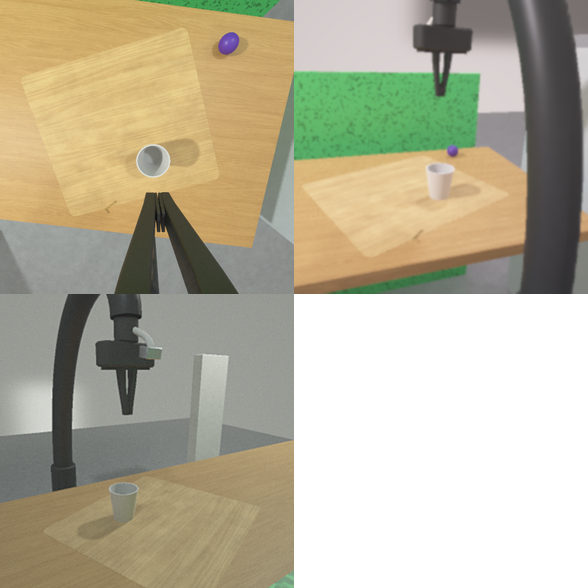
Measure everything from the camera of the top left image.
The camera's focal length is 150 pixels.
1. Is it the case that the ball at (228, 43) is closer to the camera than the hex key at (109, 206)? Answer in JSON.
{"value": true}
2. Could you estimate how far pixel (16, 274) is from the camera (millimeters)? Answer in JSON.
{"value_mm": 1326}
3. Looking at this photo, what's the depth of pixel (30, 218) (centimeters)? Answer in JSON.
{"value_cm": 42.2}
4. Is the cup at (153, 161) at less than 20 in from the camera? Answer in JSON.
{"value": true}
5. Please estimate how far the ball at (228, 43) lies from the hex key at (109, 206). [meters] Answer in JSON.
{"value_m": 0.499}
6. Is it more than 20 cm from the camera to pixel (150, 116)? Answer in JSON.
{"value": true}
